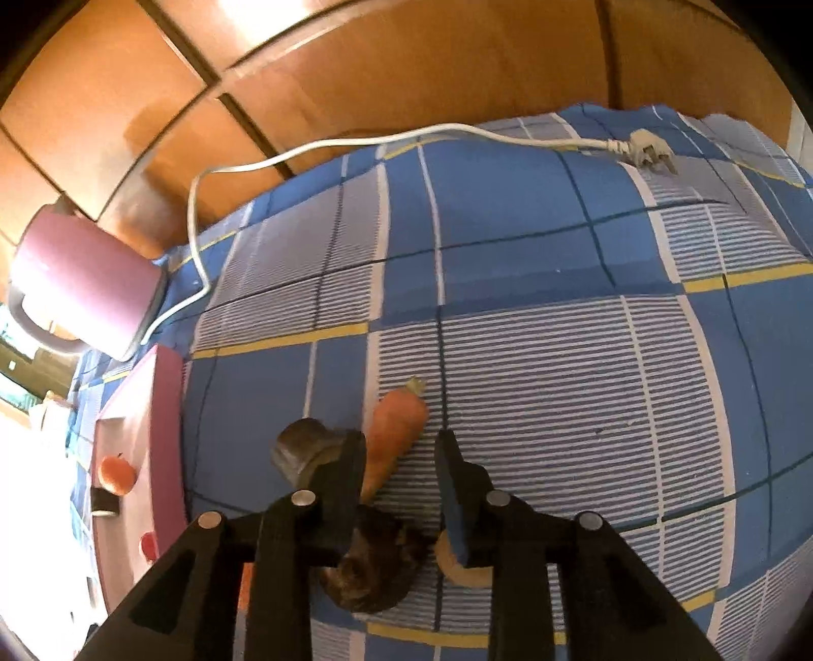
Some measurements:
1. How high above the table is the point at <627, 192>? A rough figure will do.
2 centimeters
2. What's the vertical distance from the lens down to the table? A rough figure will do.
13 centimeters
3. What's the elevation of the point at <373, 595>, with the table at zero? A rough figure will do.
2 centimeters
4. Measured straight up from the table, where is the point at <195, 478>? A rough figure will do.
0 centimeters
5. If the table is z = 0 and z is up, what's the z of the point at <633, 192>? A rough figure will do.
2 centimeters
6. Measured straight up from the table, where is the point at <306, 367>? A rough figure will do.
0 centimeters
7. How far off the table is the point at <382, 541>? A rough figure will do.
2 centimeters
